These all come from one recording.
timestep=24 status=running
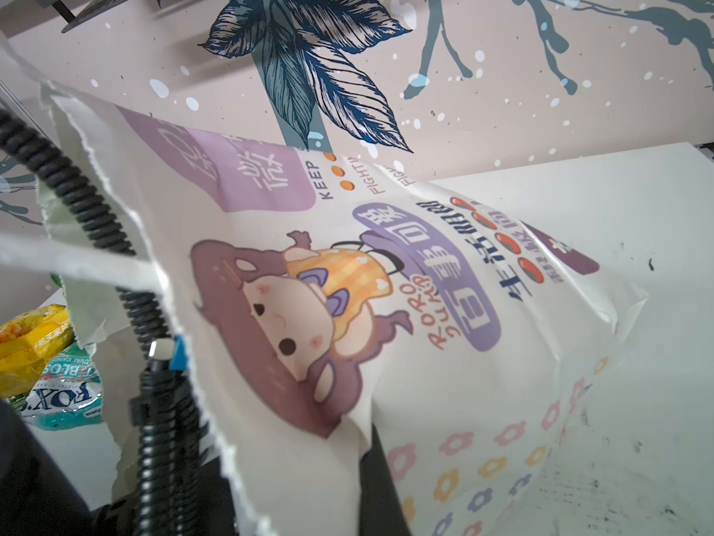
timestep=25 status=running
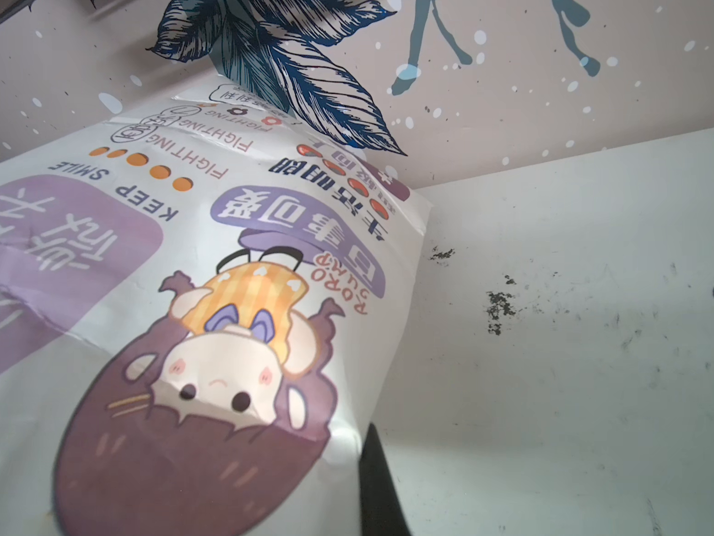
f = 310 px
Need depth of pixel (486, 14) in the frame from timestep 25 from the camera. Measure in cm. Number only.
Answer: 34
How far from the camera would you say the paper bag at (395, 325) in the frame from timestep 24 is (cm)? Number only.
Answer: 11
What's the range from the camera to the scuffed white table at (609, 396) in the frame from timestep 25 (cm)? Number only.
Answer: 22
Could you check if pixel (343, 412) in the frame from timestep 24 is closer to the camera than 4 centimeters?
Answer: no
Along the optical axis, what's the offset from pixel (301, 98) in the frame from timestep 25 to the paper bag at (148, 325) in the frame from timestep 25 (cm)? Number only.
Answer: -34
